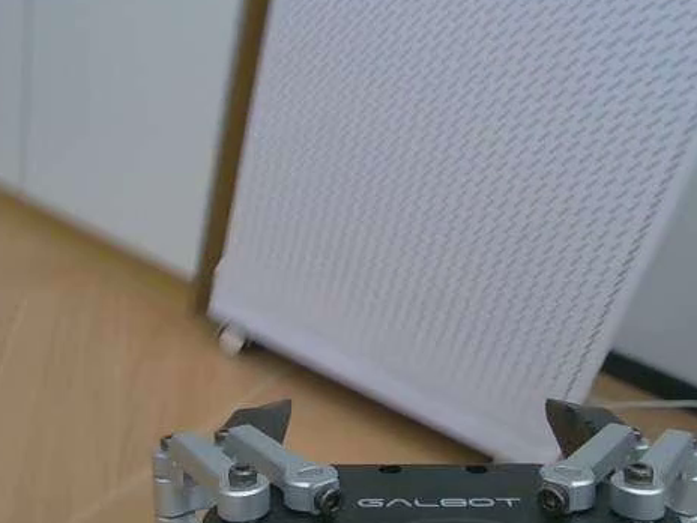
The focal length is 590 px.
<question>Which lies at a shorter distance from the camera: the white appliance at (508, 166) or the spot at pixel (241, 268)?
a) the white appliance at (508, 166) b) the spot at pixel (241, 268)</question>
<answer>a</answer>
<question>Checking: how far is the spot at pixel (66, 429) from my camera right now?
a) 51.1 in b) 28.4 in</question>
<answer>b</answer>
<question>What's the camera depth reading for the spot at pixel (595, 202)?
a) 100.3 in b) 50.0 in c) 12.4 in d) 24.9 in</question>
<answer>d</answer>
